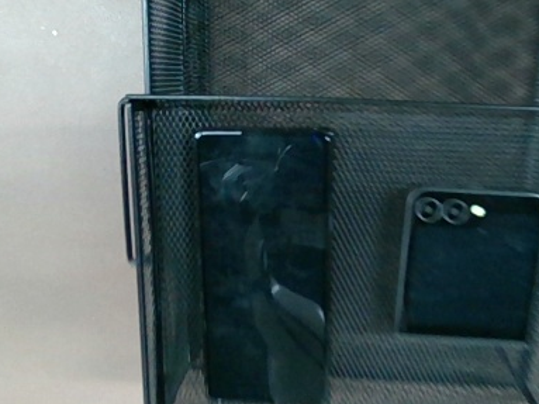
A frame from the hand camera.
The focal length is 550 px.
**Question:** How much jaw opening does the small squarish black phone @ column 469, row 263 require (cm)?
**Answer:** 7.0 cm

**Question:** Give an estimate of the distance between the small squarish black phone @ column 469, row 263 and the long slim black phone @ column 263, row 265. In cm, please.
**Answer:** 10.7 cm

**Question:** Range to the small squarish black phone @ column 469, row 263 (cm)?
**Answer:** 28.0 cm

